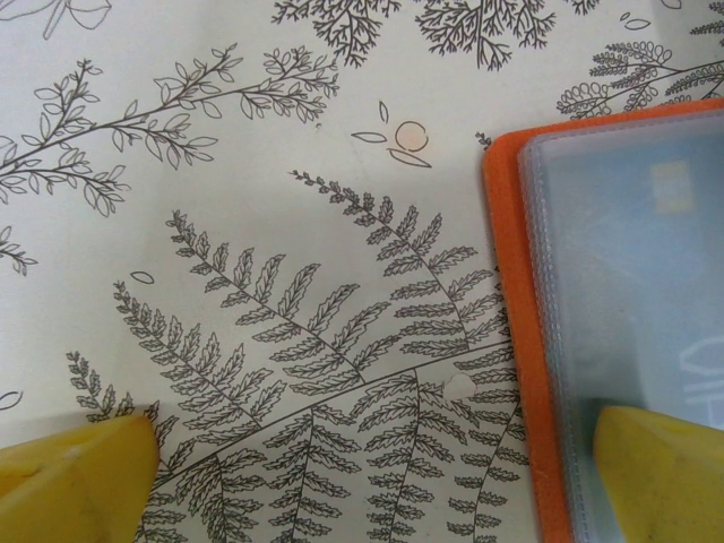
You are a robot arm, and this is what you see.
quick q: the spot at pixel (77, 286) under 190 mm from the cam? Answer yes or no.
Yes.
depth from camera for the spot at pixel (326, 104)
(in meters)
It's 0.101 m away.
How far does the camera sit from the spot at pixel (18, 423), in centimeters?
Around 9.5 cm.
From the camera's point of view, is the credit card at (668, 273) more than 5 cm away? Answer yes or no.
Yes.
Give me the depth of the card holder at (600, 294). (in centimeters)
Estimated at 9.0 cm.
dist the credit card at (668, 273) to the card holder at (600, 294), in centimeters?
Close to 1.6 cm.
